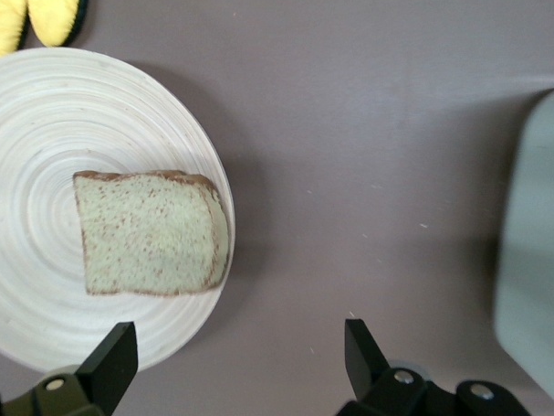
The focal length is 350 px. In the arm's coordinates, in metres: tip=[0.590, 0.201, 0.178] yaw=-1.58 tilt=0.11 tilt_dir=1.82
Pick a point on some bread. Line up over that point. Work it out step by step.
Bread: at (155, 233)
Going straight down, the gripper lands at: (271, 233)
Error right in the picture: about -0.099 m
Error up in the picture: about 0.007 m
Picture right, in the arm's axes = (cos(yaw), sin(yaw)) = (cos(-1.58), sin(-1.58)) = (-0.009, -1.000)
Picture up, in the arm's axes = (-sin(yaw), cos(yaw)) = (1.000, -0.009)
Move = error right * picture right + error up * picture up = -0.099 * (-0.009, -1.000) + 0.007 * (1.000, -0.009) = (0.008, 0.099) m
Target = tip + move = (0.590, 0.201) + (0.008, 0.099) = (0.598, 0.300) m
Length of the move = sqrt(0.008^2 + 0.099^2) = 0.099 m
Lined up to begin with (within 0.02 m)? 0.099 >= 0.02, so no
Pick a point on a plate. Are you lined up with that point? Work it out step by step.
Plate: at (56, 113)
Going straight down, the gripper lands at: (271, 233)
Error right in the picture: about -0.196 m
Error up in the picture: about 0.114 m
Picture right, in the arm's axes = (cos(yaw), sin(yaw)) = (cos(-1.58), sin(-1.58)) = (-0.009, -1.000)
Picture up, in the arm's axes = (-sin(yaw), cos(yaw)) = (1.000, -0.009)
Move = error right * picture right + error up * picture up = -0.196 * (-0.009, -1.000) + 0.114 * (1.000, -0.009) = (0.116, 0.195) m
Target = tip + move = (0.590, 0.201) + (0.116, 0.195) = (0.706, 0.396) m
Length of the move = sqrt(0.116^2 + 0.195^2) = 0.227 m
Lined up (within 0.02 m)? 0.227 >= 0.02, so no
